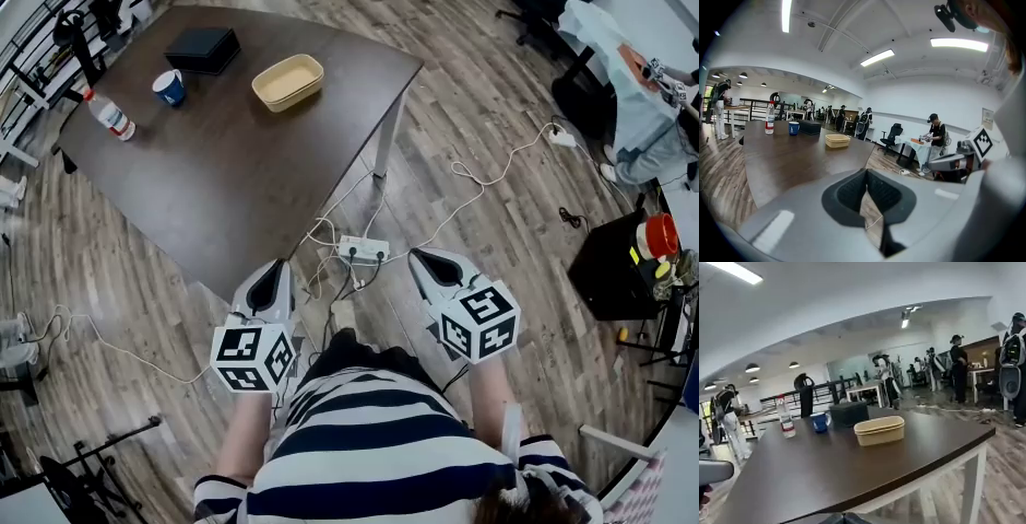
1. I want to know how far the container at column 880, row 430 is from pixel column 801, row 431. (Unit: metres)
0.57 m.
2. What's the camera depth reading for the container at column 880, row 430 in metres?
0.57 m.
3. Using depth, how far is pixel column 965, row 347 from pixel column 725, row 369 in metres?
6.70 m.
4. Compute the depth of pixel column 965, row 347 in camera coordinates. (Unit: metres)
4.68 m.
